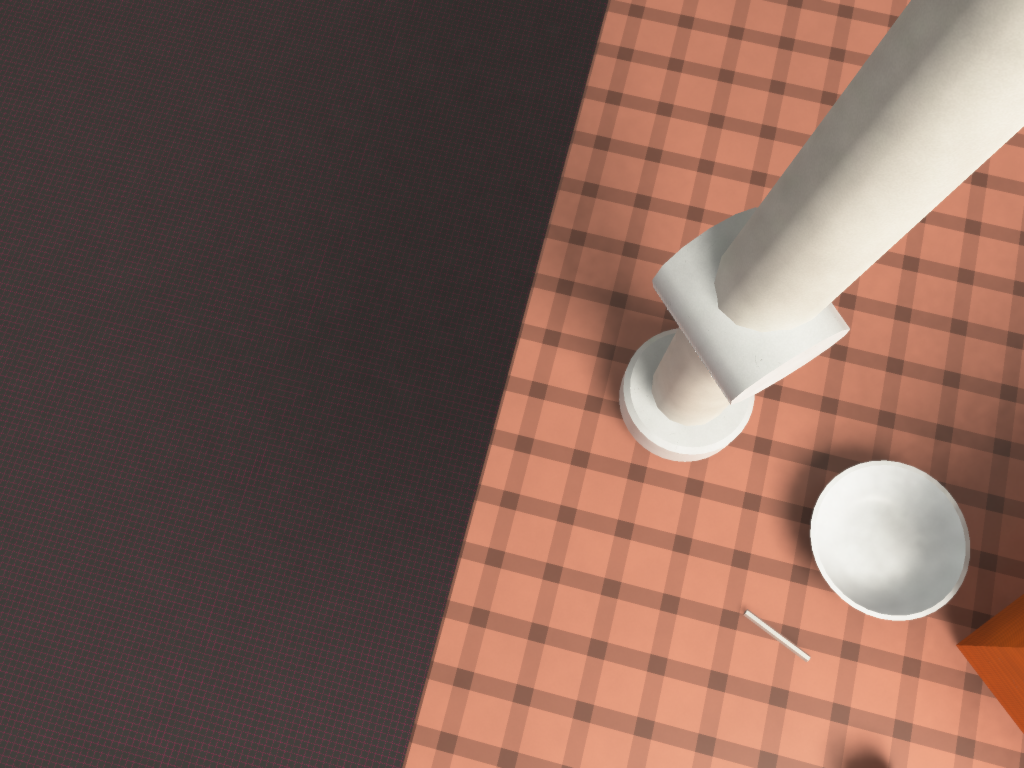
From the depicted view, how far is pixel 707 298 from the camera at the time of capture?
0.431 meters

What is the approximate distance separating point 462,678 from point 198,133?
4.608 ft

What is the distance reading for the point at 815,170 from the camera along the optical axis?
1.076 feet

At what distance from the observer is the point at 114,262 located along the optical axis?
5.379 ft

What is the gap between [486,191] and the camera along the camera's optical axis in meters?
1.670

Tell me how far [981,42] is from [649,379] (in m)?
0.375

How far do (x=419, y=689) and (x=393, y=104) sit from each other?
1.047m

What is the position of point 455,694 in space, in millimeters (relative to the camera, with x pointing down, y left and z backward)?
(201, 37, -591)

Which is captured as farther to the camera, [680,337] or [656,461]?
[656,461]

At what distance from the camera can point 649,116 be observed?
699 mm

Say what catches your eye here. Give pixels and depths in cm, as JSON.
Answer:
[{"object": "bowl", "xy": [890, 540], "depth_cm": 61.1}]

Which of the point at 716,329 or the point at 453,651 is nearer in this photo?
the point at 716,329

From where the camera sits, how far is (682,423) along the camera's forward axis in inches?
23.55

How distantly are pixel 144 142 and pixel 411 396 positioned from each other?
0.706 m

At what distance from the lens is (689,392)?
0.532m

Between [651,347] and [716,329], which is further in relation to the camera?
[651,347]

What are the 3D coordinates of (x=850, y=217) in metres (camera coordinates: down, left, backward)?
(-0.059, -0.121, -0.326)

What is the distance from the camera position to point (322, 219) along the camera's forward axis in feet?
5.441
